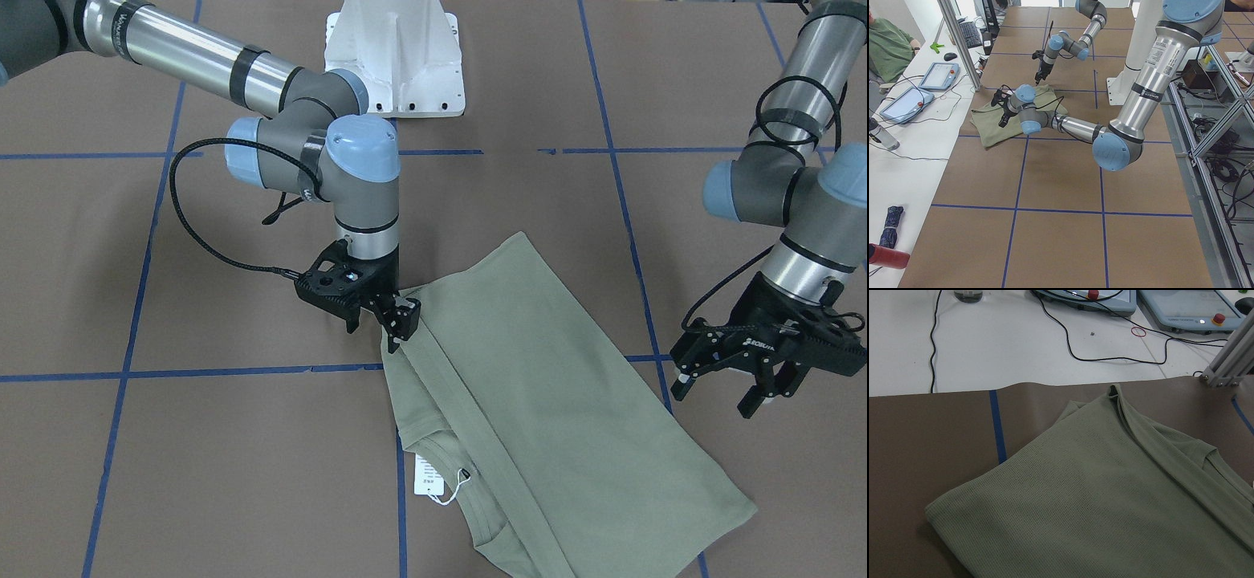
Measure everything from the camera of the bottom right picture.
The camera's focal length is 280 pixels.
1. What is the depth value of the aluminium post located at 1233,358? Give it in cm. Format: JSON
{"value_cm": 43.8}
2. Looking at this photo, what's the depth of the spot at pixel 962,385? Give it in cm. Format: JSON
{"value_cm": 53.8}
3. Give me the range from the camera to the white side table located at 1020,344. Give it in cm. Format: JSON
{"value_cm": 63.8}
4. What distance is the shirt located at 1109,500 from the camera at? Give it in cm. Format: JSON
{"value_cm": 33.6}
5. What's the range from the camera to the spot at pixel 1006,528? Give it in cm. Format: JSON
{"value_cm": 29.6}
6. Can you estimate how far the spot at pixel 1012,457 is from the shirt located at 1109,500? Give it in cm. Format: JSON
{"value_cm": 12.9}
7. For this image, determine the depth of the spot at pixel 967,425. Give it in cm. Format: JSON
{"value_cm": 36.4}
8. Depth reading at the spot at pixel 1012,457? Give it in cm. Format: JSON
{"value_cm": 34.5}
